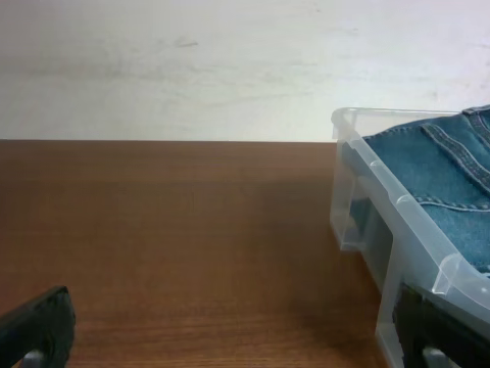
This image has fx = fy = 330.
Would the gripper still be short of the container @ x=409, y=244 after advancing 5 centimetres in the direction it points?
(A) Yes
(B) No
=> A
Please report the left/right offset of the container from the gripper.
(A) right by 11 centimetres
(B) left by 11 centimetres
=> A
